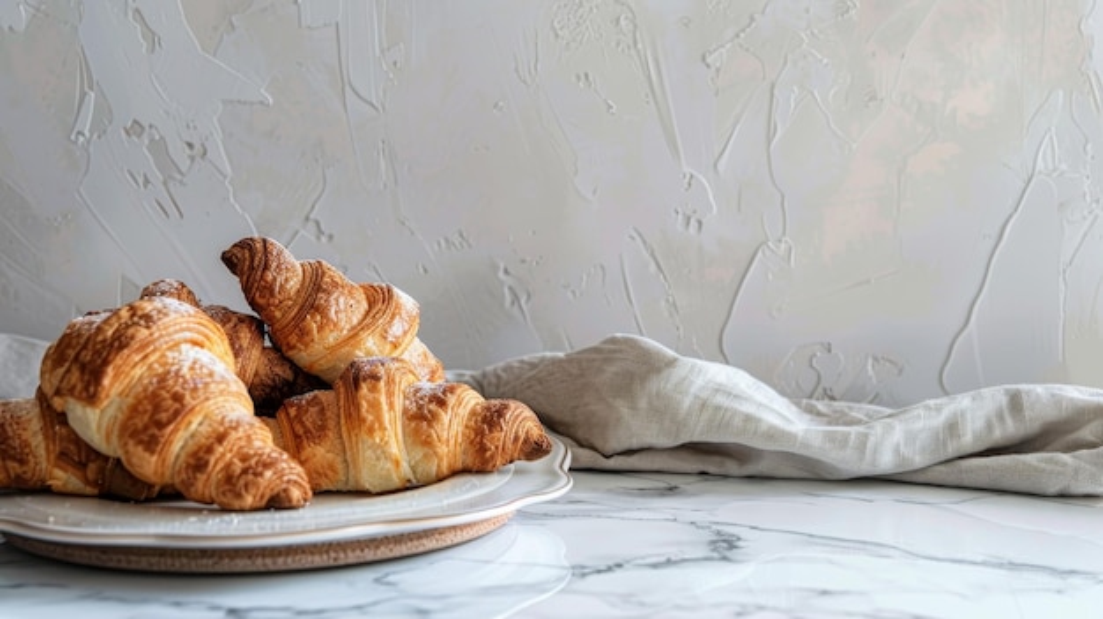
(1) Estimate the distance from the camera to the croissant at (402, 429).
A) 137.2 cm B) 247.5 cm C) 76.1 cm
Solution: C
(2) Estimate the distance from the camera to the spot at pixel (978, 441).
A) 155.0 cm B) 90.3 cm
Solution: B
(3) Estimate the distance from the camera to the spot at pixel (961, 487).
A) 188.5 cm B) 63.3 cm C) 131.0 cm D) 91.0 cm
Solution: D
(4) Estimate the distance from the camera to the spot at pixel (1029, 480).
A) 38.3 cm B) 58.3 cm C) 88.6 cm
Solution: C
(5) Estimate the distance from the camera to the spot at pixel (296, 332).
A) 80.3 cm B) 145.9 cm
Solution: A
